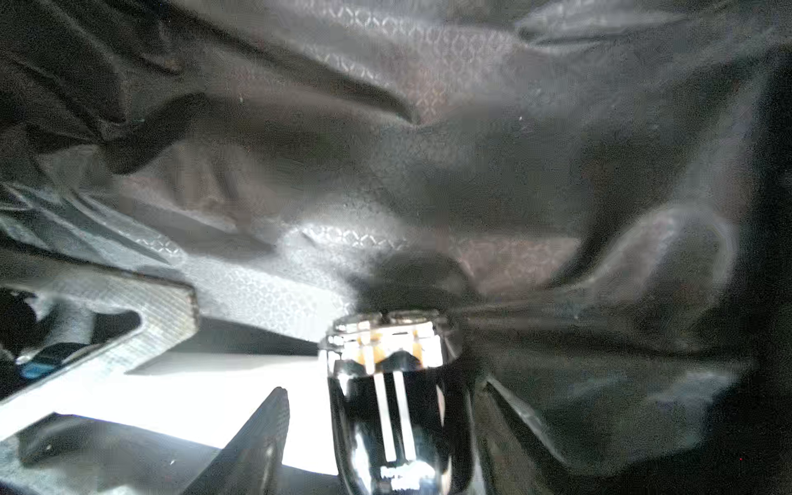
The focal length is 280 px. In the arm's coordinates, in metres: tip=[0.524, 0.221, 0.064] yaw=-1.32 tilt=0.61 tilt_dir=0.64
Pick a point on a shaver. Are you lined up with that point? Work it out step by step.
Shaver: pixel (400, 403)
Spot straight below the gripper: (373, 400)
Gap right in the picture ≈ 0.009 m
Gap up in the picture ≈ 0.000 m
Picture right, in the arm's axes = (cos(yaw), sin(yaw)) = (cos(-1.32), sin(-1.32)) = (0.248, -0.969)
Picture up, in the arm's axes = (-sin(yaw), cos(yaw)) = (0.969, 0.248)
Move = gap right · picture right + gap up · picture up = 0.009 · (0.248, -0.969) + 0.000 · (0.969, 0.248) = (0.002, -0.009) m
Target = tip + move = (0.524, 0.221) + (0.002, -0.009) = (0.526, 0.212) m
Distance to move = √(0.002² + (-0.009)²) = 0.009 m
Lined up (within 0.02 m)? 0.009 < 0.02, so yes
